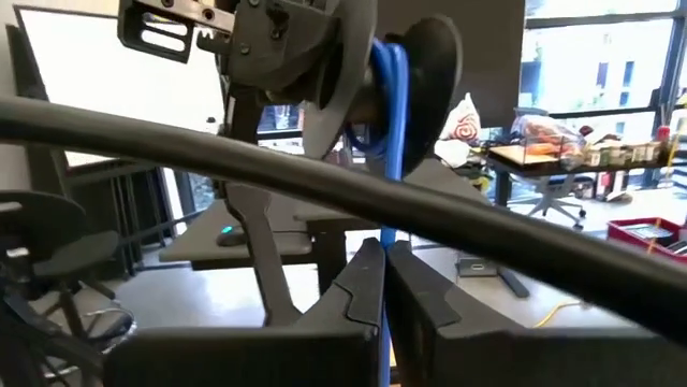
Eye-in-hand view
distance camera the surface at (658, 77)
about 3.25 m
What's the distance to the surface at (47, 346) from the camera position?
about 0.46 m
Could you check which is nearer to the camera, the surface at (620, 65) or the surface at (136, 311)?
the surface at (136, 311)
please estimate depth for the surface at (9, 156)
about 2.09 m
